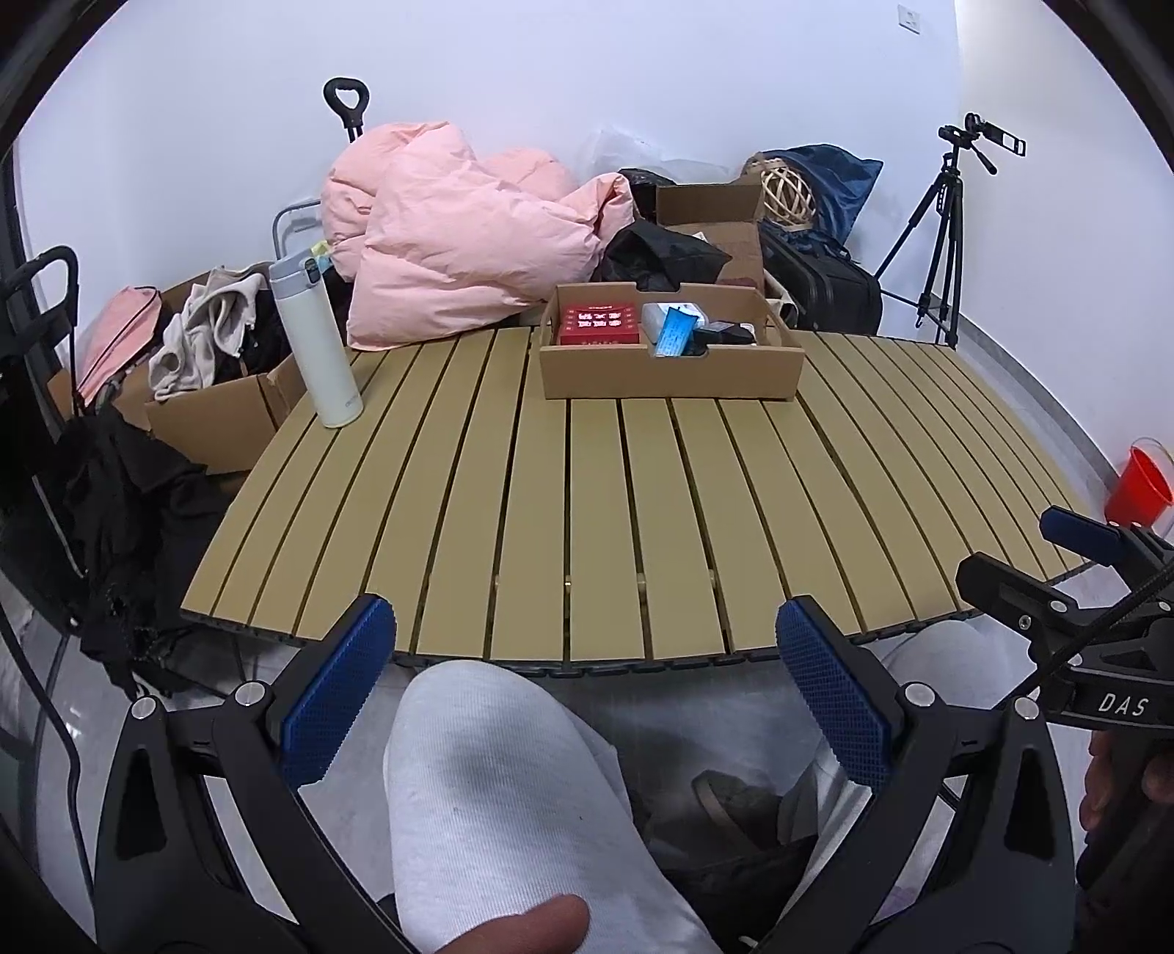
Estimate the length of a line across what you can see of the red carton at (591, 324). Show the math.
Physical size ≈ 10.2 cm
Edge pixels: (561, 325), (638, 323)
Size in the image = √((638 - 561)² + (325 - 323)²) = 77 px
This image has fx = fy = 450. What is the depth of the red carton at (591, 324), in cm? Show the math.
Depth = focal length × physical size / size in the image = 450 × 10.2 / 77 = 59.6 cm
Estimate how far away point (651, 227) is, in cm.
62.9
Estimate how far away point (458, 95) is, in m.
0.761
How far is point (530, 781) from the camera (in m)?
0.178
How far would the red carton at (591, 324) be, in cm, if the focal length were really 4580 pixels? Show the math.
Depth = focal length × physical size / size in the image = 4580 × 10.2 / 77 = 606.7 cm
